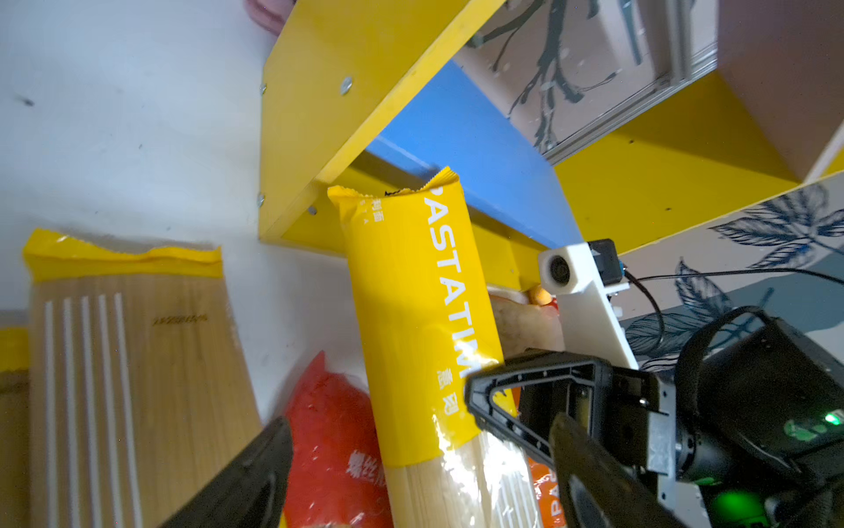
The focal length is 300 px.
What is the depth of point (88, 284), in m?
0.148
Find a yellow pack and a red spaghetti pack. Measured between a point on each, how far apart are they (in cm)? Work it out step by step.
Yellow pack: at (429, 336), depth ≈ 16.7 cm
Red spaghetti pack: at (338, 486), depth ≈ 18.6 cm
Gap across the image ≈ 10.9 cm
Depth gap = 18.6 - 16.7 = 1.9 cm
Total distance = √(gap across the image² + depth gap²) = √(10.9² + 1.9²) = 11.1 cm
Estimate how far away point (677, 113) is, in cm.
47.0
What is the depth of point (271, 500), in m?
0.082
